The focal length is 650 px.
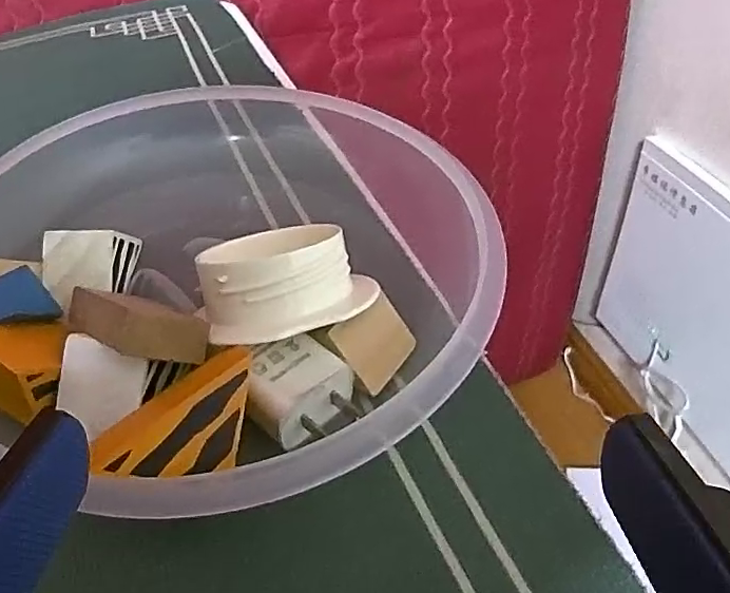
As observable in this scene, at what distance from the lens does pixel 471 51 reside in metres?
0.659

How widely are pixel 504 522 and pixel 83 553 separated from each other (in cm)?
12.7

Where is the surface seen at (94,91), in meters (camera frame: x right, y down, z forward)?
(-0.179, -0.132, 0.388)

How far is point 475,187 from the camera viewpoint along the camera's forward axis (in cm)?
25.4

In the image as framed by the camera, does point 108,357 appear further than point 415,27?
No

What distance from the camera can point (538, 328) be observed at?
3.386 ft

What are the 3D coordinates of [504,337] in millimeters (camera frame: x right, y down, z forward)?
(218, 66, 1006)

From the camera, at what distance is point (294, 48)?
1.923 ft

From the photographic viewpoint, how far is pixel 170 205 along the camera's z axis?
11.46 inches

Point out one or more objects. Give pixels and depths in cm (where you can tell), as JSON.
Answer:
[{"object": "white plug", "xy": [304, 377], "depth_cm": 19.4}, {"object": "blue tile", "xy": [8, 303], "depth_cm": 20.0}, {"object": "cream threaded cap", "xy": [283, 282], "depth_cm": 19.1}, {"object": "clear plastic bowl", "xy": [446, 361]}, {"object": "brown block", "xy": [135, 324], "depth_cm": 18.0}]

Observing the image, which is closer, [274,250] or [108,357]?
[108,357]

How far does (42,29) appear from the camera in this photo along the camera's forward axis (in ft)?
1.555

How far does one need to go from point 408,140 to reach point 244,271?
12.1 centimetres

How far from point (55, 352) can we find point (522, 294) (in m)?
0.834

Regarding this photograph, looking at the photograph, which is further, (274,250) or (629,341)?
(629,341)

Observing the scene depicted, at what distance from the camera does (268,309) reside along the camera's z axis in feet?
0.628

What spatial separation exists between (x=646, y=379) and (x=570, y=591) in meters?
0.811

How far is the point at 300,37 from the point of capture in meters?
0.582
